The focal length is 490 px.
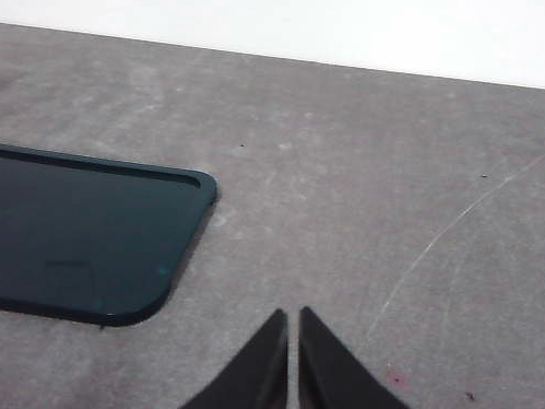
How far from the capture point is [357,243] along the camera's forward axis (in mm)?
348

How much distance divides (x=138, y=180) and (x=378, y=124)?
0.268m

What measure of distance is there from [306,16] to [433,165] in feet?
1.032

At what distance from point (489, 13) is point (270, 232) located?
0.469 m

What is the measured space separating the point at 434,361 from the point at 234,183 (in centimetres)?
21.2

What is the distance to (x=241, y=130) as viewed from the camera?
491 millimetres

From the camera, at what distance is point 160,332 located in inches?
10.59

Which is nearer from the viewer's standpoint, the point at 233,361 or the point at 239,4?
the point at 233,361

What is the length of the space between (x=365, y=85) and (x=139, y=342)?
1.539 feet

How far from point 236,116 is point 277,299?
27.0 cm

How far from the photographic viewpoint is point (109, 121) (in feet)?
1.593

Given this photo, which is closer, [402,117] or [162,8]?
[402,117]

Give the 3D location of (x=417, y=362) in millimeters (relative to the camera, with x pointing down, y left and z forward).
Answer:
(85, -78, 263)

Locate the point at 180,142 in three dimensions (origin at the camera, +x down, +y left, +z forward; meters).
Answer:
(-0.057, 0.085, 0.458)

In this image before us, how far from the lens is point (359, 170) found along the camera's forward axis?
440 mm

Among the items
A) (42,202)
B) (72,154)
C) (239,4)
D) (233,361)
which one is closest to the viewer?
(233,361)

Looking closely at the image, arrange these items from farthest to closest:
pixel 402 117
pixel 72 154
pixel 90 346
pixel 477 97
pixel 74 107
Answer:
pixel 477 97
pixel 402 117
pixel 74 107
pixel 72 154
pixel 90 346

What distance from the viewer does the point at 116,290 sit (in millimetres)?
288

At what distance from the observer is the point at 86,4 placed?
0.701 m

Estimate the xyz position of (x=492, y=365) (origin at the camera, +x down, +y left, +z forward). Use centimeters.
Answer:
(8.8, -11.9, 26.4)

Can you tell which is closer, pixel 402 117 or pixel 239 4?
pixel 402 117

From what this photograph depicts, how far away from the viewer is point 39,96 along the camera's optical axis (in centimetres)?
52.2

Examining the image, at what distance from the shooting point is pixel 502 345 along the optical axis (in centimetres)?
27.7
